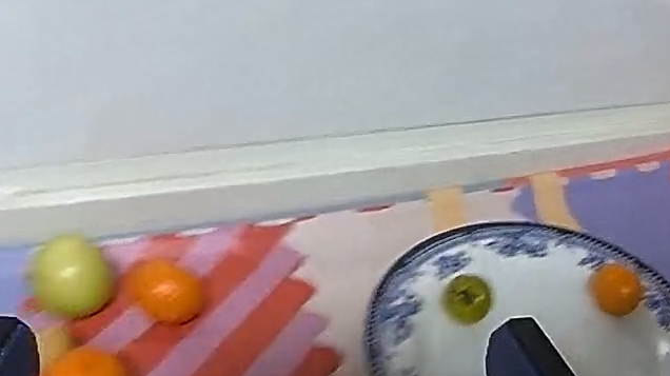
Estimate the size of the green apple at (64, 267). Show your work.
True size ≈ 4.8 cm
Endpoints: (51, 240), (89, 316)
Apparent size = √((89 − 51)² + (316 − 240)²) = 85 px
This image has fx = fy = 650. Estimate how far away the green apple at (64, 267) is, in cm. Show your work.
Distance = focal length × true size ÷ apparent size = 650 × 4.8 ÷ 85 = 36.7 cm
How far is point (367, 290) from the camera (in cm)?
38.5
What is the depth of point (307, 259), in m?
0.407
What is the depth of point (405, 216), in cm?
42.9
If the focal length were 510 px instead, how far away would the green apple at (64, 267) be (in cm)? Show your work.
Distance = focal length × true size ÷ apparent size = 510 × 4.8 ÷ 85 = 28.8 cm
